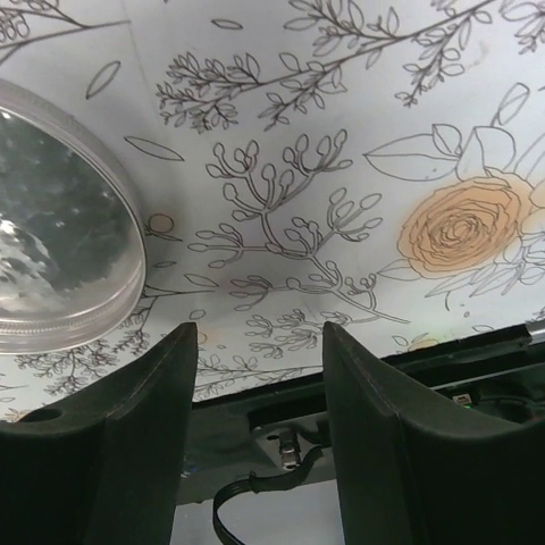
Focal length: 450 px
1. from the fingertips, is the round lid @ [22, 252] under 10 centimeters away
Yes
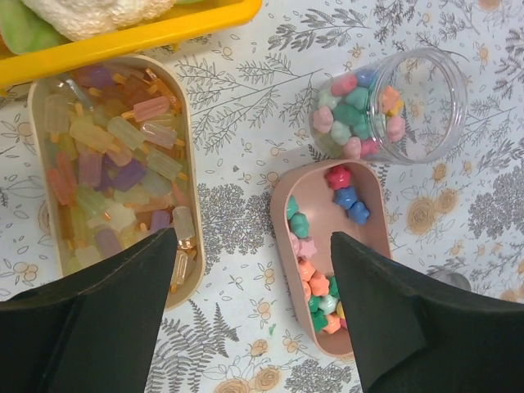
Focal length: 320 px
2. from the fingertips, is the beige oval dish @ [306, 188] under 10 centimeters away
No
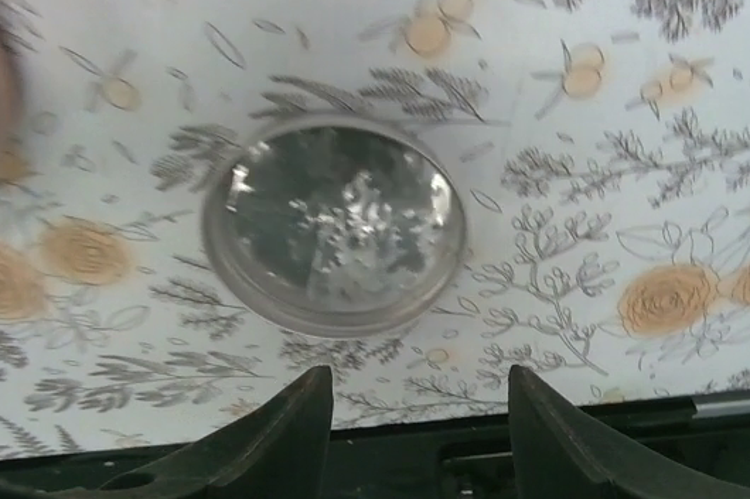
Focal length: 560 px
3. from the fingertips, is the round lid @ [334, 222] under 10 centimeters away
Yes
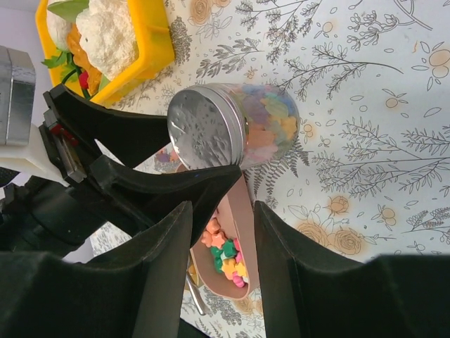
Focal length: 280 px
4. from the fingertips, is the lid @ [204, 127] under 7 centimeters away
No
